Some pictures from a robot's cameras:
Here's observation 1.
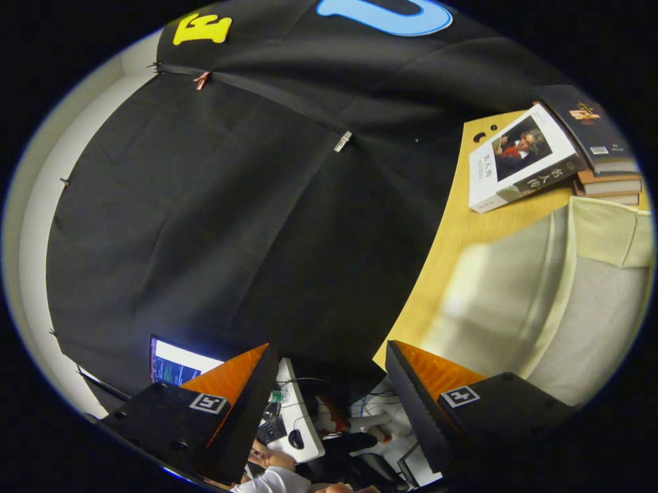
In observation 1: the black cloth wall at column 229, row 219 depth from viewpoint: 69cm
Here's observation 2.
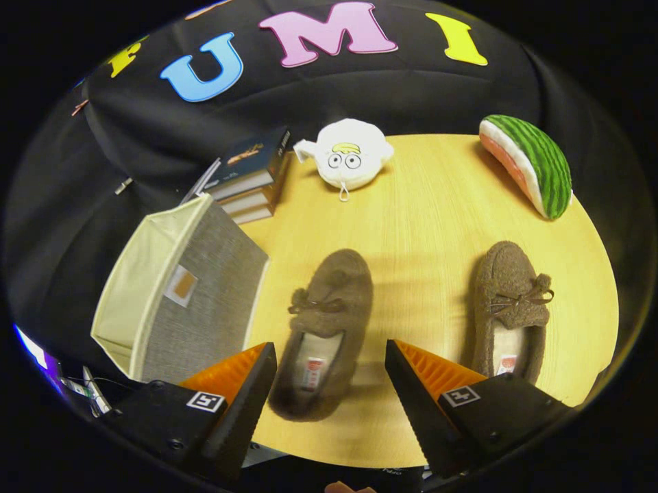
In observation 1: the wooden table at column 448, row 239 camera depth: 46cm
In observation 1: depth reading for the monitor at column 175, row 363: 53cm
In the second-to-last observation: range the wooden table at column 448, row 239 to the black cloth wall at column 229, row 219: 65cm
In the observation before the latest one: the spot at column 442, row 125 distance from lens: 61cm
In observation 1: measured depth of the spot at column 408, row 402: 8cm
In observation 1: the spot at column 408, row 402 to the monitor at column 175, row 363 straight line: 81cm
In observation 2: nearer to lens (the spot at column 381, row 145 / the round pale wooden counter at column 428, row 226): the round pale wooden counter at column 428, row 226
